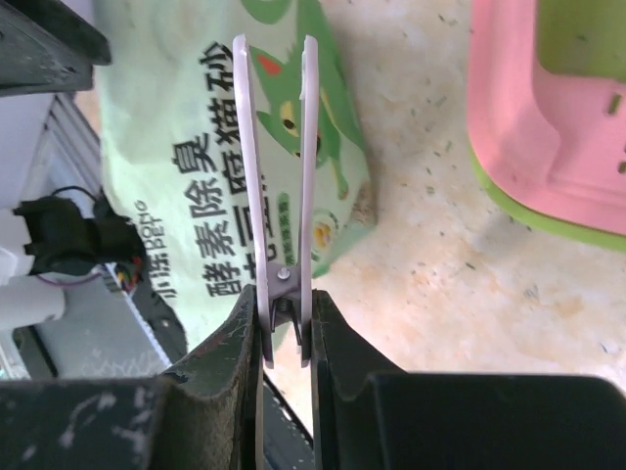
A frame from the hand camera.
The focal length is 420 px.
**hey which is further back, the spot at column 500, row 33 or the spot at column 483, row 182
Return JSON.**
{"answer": "spot at column 483, row 182"}

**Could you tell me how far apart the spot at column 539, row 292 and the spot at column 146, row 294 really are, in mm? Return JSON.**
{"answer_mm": 484}

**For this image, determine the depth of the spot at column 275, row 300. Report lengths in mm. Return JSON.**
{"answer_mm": 124}

